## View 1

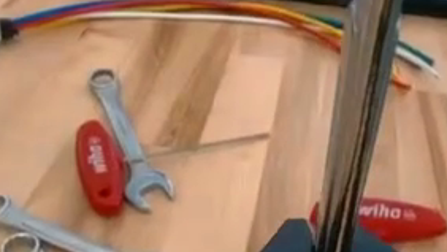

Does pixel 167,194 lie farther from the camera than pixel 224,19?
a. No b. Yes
a. No
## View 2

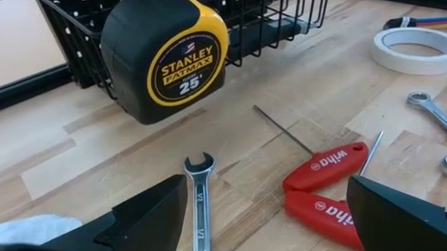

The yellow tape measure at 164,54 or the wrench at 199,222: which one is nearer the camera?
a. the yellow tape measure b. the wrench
a. the yellow tape measure
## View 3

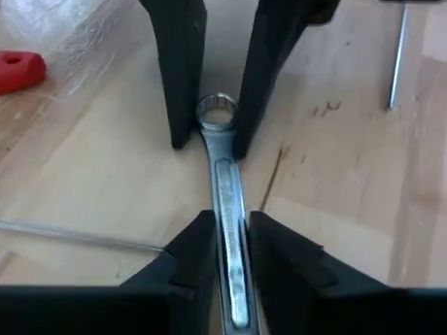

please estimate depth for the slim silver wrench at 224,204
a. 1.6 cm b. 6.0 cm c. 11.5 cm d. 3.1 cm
c. 11.5 cm
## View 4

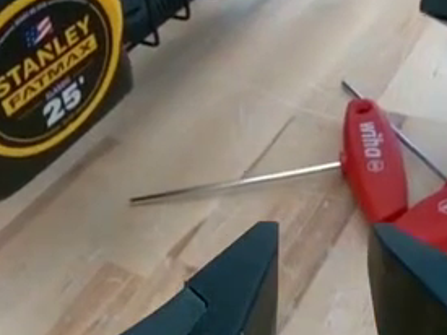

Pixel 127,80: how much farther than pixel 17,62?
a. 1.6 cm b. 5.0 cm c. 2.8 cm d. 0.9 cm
b. 5.0 cm
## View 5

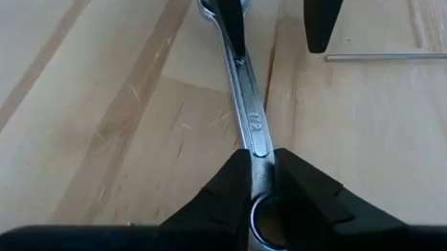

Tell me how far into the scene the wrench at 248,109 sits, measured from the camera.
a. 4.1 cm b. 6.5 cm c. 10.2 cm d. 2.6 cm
c. 10.2 cm
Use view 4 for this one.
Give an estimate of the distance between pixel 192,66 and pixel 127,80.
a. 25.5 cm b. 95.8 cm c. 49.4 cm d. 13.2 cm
d. 13.2 cm
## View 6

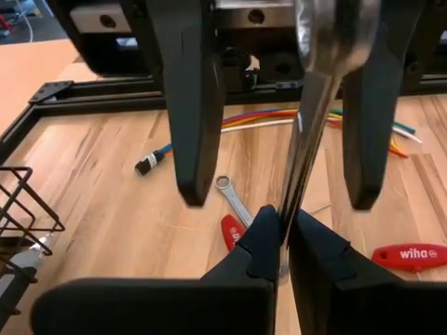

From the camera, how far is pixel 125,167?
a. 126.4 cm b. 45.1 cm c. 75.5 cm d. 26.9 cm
b. 45.1 cm
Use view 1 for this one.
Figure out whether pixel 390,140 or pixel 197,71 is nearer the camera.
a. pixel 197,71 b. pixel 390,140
b. pixel 390,140
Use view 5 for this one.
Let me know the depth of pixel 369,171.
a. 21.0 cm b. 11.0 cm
b. 11.0 cm
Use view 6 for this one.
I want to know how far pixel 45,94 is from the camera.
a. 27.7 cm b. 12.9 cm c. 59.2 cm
c. 59.2 cm
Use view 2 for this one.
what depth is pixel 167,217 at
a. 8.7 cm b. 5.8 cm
a. 8.7 cm
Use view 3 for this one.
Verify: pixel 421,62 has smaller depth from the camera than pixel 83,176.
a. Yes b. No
b. No
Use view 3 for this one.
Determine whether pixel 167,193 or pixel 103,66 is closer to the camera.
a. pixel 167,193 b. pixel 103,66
a. pixel 167,193
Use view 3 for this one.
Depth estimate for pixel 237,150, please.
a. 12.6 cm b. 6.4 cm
a. 12.6 cm
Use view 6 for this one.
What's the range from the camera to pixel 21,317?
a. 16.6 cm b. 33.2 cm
b. 33.2 cm
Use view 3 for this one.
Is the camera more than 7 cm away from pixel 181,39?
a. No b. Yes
b. Yes
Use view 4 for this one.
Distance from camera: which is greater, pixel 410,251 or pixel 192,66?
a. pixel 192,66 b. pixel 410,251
a. pixel 192,66
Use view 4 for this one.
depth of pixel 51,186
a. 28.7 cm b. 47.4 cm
a. 28.7 cm
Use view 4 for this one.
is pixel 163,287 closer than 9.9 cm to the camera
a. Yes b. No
b. No
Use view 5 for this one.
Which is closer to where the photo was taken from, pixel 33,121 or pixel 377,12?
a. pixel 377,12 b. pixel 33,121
b. pixel 33,121
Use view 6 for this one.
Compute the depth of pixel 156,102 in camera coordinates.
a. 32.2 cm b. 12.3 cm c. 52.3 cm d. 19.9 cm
c. 52.3 cm
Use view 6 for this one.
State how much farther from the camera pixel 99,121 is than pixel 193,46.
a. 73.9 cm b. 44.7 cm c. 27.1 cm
b. 44.7 cm
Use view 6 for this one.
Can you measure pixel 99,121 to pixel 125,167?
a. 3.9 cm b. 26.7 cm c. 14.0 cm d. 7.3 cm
c. 14.0 cm
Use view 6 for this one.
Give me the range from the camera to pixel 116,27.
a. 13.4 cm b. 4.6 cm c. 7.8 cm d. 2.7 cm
a. 13.4 cm
